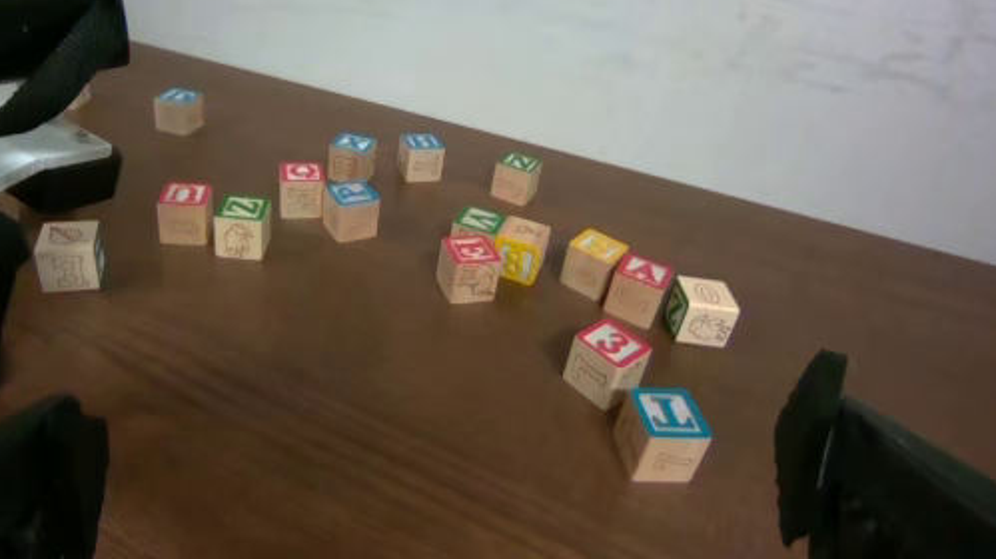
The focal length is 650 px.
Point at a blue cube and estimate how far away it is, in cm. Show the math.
Pixel: (661, 432)
Opposite edges: (615, 435), (711, 435)
Size in pixels = 711 - 615 = 96 px
True size ≈ 4.3 cm
Distance from the camera = focal length · true size / size in pixels = 650 · 4.3 / 96 = 29.1 cm
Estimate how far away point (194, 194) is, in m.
0.42
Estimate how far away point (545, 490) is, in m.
0.29
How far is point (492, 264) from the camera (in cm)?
39.5
